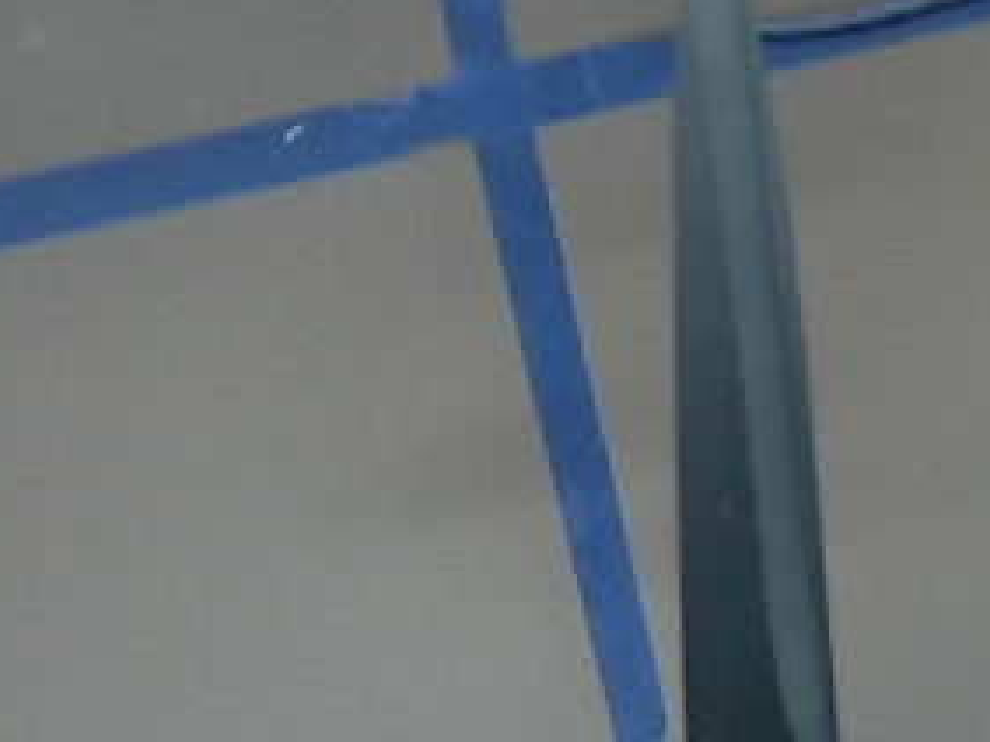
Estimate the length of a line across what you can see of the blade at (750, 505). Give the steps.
Real size ≈ 1.3 cm
Edges: (680, 512), (816, 499)
Apparent size = √((816 − 680)² + (512 − 499)²) = 137 px
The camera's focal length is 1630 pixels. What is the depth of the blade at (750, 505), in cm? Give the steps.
Depth = focal length × real size ÷ apparent size = 1630 × 1.3 ÷ 137 = 15.5 cm
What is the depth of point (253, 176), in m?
0.26
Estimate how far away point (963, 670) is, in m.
0.28
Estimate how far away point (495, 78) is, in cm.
25.5
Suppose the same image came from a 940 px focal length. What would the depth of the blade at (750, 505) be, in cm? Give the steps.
Depth = focal length × real size ÷ apparent size = 940 × 1.3 ÷ 137 = 8.9 cm
